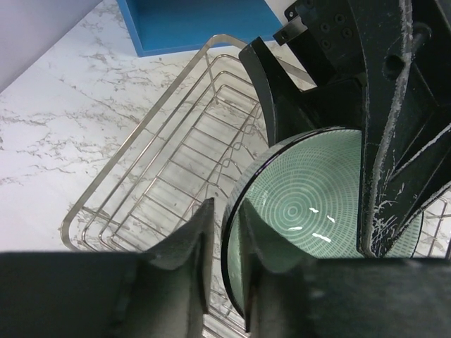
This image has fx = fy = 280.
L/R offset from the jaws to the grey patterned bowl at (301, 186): Right: 1.7 inches.
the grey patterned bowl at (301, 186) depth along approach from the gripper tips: 0.4 inches.
